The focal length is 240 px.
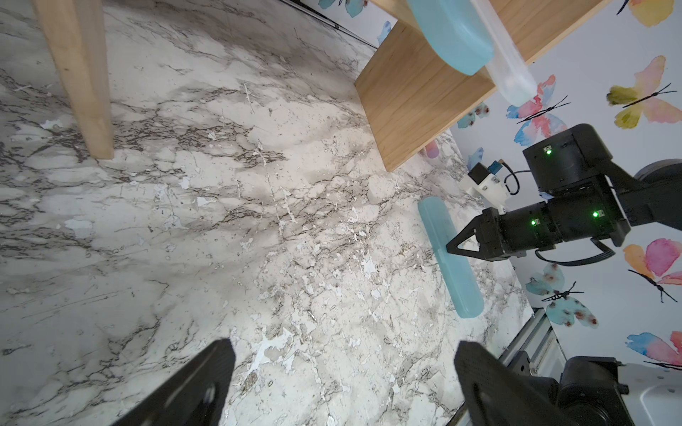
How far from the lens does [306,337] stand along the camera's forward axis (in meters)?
0.26

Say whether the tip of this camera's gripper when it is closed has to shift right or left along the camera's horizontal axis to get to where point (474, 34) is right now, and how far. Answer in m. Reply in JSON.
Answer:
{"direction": "right", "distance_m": 0.083}

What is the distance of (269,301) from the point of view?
24.9cm

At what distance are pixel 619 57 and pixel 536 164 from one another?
18.13 inches

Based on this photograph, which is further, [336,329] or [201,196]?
[336,329]

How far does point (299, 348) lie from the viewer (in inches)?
9.79

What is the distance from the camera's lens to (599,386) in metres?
0.29

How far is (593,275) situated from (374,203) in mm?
568

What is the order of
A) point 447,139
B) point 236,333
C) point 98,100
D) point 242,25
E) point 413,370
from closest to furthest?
point 98,100 < point 236,333 < point 413,370 < point 242,25 < point 447,139

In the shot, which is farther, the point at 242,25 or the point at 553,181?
the point at 242,25

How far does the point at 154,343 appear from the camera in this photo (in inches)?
7.40

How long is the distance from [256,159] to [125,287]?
0.18 meters

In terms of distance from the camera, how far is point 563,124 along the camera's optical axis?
565 millimetres

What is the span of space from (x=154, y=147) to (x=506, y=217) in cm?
42.6

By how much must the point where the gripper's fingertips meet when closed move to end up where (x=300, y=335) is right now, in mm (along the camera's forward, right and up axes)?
(159, -47, -67)

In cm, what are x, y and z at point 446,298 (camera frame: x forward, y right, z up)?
(41.6, 17.7, -13.2)

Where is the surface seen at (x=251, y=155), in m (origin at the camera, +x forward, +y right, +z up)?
(0.300, -0.116, 0.073)

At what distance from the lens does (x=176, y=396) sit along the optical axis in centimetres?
6.7

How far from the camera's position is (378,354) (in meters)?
0.30

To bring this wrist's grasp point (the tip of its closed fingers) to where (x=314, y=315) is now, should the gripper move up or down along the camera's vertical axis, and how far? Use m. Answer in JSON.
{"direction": "down", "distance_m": 0.054}

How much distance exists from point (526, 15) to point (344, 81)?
30.1 cm

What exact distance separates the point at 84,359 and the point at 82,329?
0.064 feet

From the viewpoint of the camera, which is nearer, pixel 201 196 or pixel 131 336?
pixel 131 336

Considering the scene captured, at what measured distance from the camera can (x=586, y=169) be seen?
25.5cm

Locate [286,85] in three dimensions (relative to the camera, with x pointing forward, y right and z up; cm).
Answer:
(38.1, -9.3, 19.7)

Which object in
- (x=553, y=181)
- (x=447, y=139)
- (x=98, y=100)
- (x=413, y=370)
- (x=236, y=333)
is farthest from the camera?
(x=447, y=139)

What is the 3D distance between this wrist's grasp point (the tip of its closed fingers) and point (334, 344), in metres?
0.20
